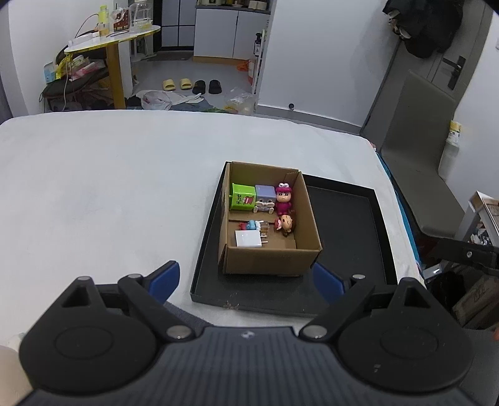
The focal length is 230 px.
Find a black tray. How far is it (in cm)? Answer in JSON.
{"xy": [347, 213], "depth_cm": 53.4}
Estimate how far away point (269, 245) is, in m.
0.438
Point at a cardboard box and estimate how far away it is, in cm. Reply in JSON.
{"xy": [290, 255], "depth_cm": 34.0}
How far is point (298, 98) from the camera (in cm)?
153.5
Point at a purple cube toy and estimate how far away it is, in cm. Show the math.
Pixel: (265, 193)
Opposite edges: (264, 211), (265, 185)
Apparent span = sqrt((265 - 264)^2 + (211 - 185)^2) = 26 px
Real span ≈ 5.2 cm
Distance = focal length * real span / apparent span = 230 * 5.2 / 26 = 46.0 cm
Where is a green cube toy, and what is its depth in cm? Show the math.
Pixel: (243, 196)
Opposite edges: (241, 209), (243, 185)
Apparent span = sqrt((243 - 241)^2 + (209 - 185)^2) = 24 px
Real span ≈ 4.8 cm
Distance = focal length * real span / apparent span = 230 * 4.8 / 24 = 46.0 cm
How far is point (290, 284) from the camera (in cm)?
40.2
